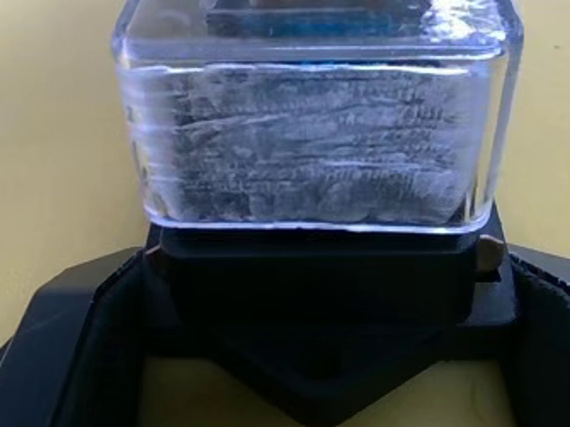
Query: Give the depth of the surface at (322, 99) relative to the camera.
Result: Approximately 64 millimetres.
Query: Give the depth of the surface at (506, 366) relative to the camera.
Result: Approximately 91 millimetres.
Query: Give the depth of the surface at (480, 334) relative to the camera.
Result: Approximately 82 millimetres.
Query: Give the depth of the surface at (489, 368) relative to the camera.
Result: Approximately 94 millimetres.
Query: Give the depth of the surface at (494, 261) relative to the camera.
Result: Approximately 83 millimetres.
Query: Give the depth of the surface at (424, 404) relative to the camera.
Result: Approximately 90 millimetres.
